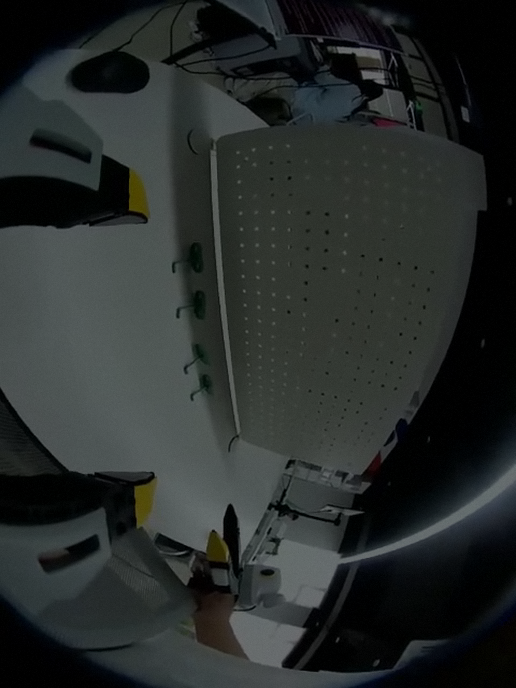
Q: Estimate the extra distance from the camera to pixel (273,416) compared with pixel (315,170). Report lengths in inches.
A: 11.1
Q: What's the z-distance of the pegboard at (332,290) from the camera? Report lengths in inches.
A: 12.1
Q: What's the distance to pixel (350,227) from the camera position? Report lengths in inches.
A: 9.8
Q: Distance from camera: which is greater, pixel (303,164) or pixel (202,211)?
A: pixel (202,211)
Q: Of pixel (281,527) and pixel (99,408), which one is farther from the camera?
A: pixel (281,527)
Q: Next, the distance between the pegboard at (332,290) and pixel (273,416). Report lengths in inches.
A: 12.6
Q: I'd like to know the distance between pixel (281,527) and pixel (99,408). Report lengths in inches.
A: 157.7
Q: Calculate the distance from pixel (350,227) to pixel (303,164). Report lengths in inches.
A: 4.2
